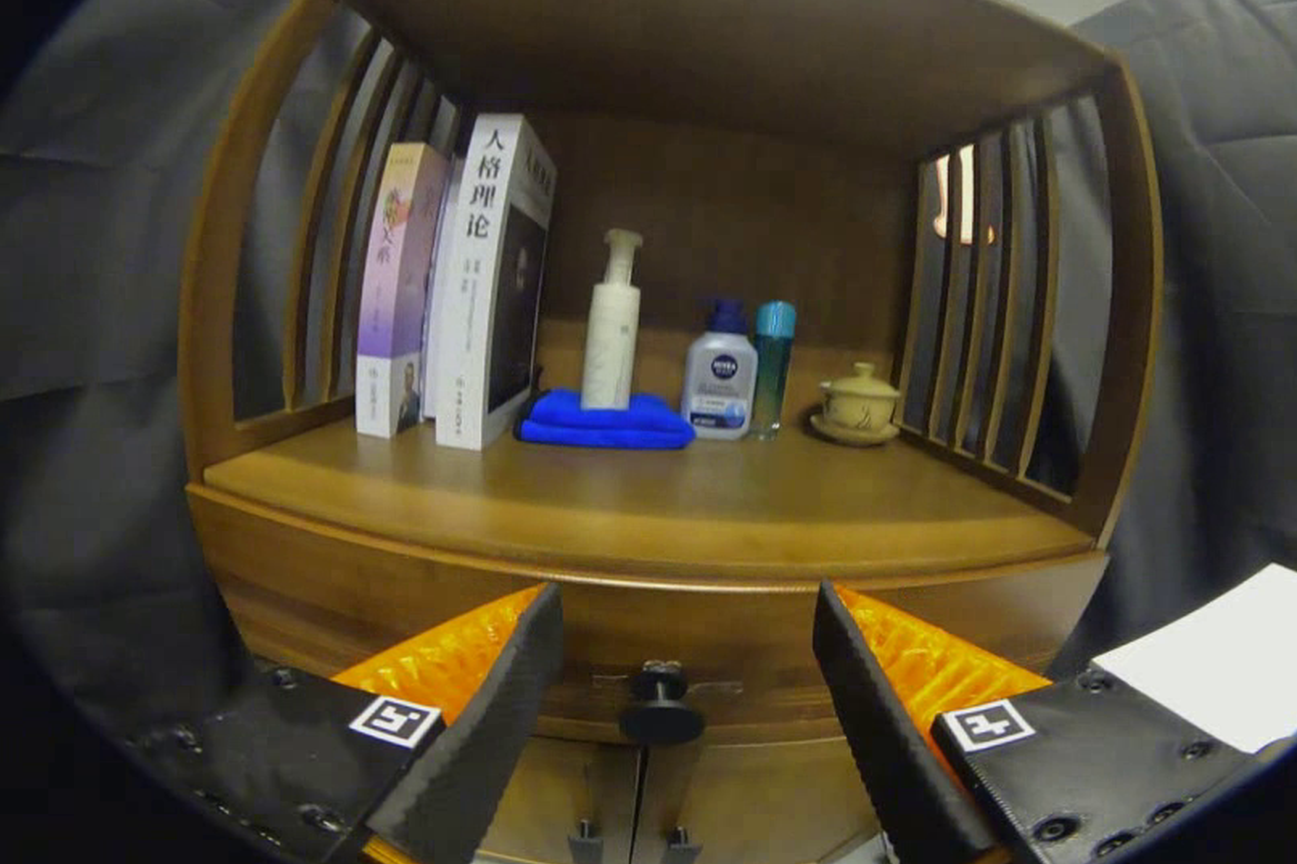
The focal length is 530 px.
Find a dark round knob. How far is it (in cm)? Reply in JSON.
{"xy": [658, 705], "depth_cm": 17.9}
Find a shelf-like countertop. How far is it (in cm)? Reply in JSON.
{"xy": [646, 494], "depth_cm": 29.8}
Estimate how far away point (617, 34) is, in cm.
32.8
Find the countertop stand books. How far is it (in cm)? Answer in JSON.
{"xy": [469, 283], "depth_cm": 31.8}
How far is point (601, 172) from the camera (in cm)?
52.6
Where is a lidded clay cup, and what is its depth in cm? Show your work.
Location: (856, 406)
Opposite edges: (821, 400), (898, 407)
Size in the image = √((898 - 821)² + (407 - 400)²) = 77 px
Actual size ≈ 7.7 cm
Distance from the camera = focal length × actual size / size in the image = 530 × 7.7 / 77 = 53.0 cm
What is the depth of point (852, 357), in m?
0.594
